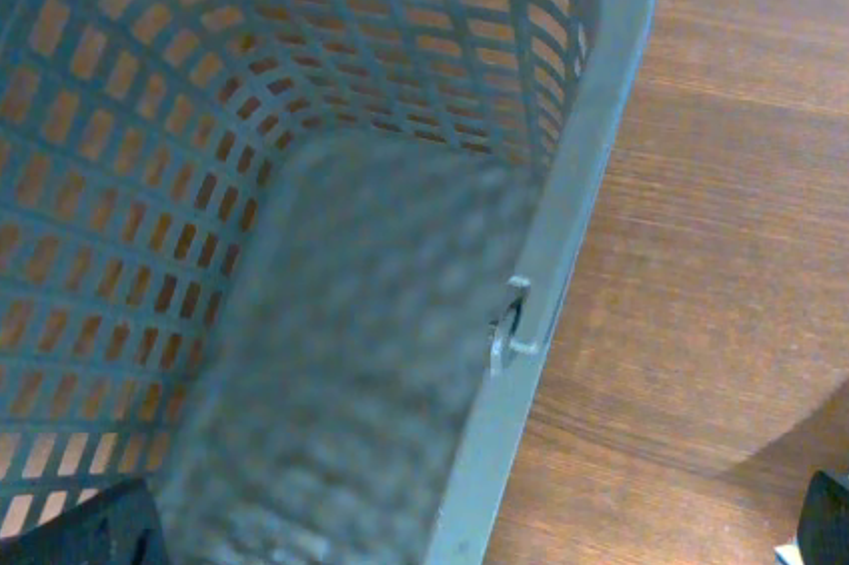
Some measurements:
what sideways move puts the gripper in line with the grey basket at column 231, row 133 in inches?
7.0 in to the left
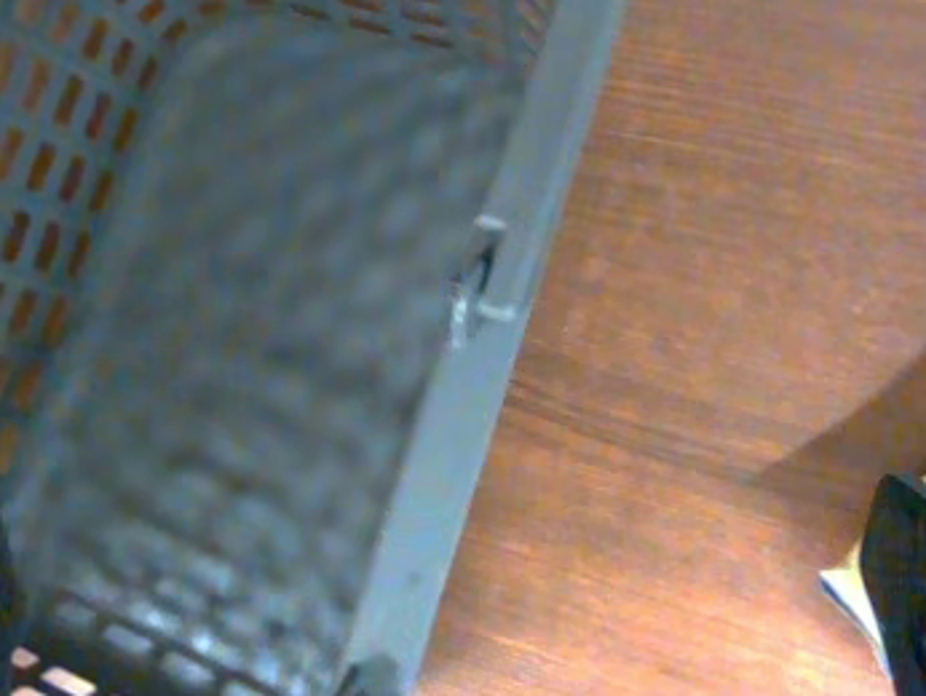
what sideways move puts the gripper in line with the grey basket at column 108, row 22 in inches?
6.9 in to the left
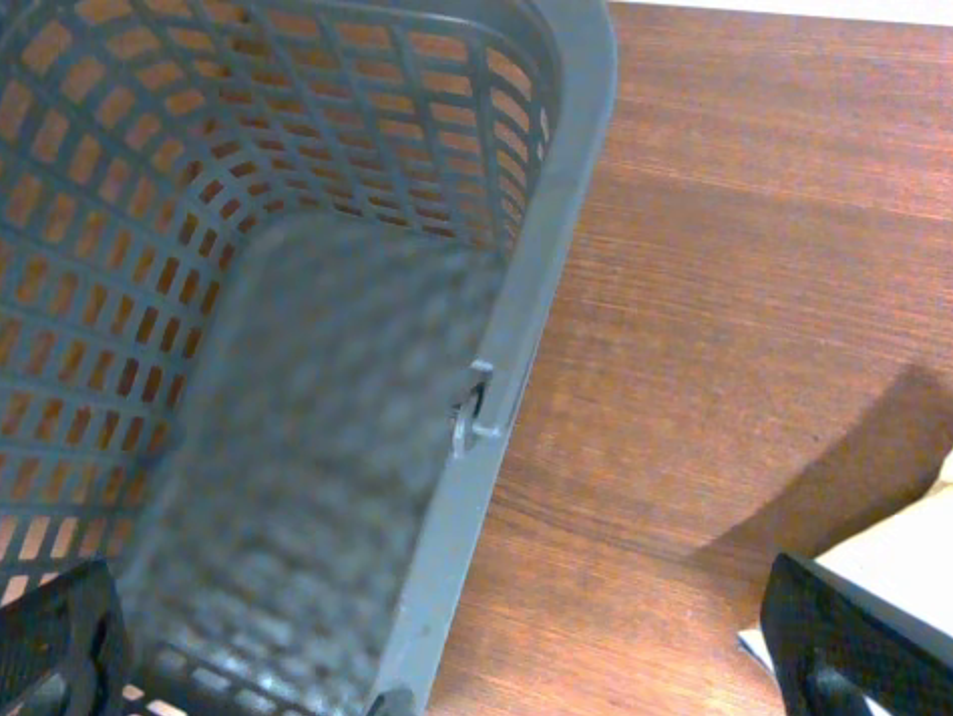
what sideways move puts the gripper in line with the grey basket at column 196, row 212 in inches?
6.8 in to the left
